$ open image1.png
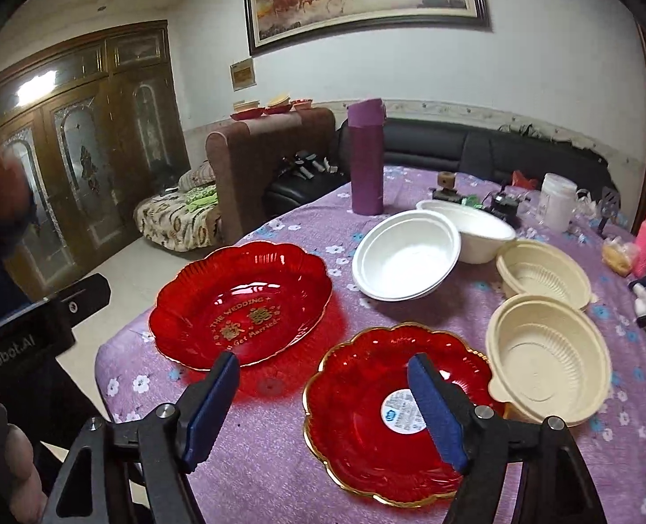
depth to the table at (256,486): 6 in
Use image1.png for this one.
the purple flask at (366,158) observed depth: 18 in
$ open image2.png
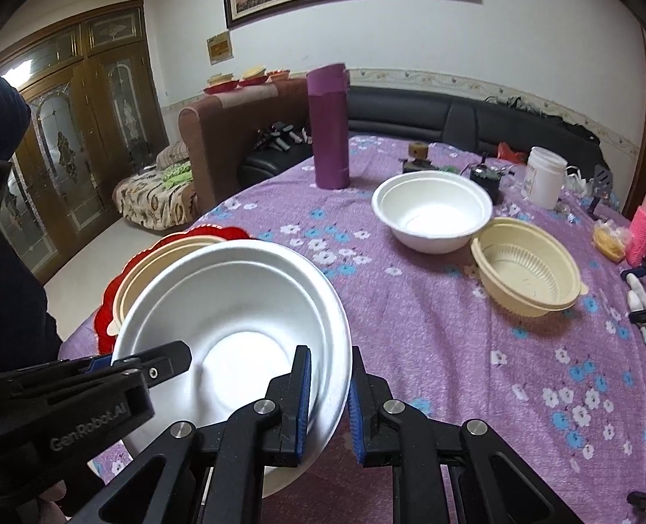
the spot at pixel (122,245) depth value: 76 in
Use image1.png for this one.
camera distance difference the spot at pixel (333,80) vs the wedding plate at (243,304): 55 in
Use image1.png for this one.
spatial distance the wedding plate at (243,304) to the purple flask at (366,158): 13 in
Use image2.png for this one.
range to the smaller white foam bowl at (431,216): 14 in
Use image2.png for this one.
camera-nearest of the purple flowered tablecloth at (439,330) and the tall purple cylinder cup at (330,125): the purple flowered tablecloth
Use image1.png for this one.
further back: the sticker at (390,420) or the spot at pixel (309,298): the spot at pixel (309,298)
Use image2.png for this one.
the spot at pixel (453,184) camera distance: 14 in
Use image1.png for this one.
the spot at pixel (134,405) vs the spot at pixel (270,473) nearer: the spot at pixel (270,473)
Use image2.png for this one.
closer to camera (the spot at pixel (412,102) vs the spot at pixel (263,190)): the spot at pixel (263,190)
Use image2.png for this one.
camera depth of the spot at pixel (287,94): 60 in
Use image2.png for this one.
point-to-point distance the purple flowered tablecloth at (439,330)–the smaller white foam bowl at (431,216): 8 in
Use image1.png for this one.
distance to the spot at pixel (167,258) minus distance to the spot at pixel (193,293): 70 in
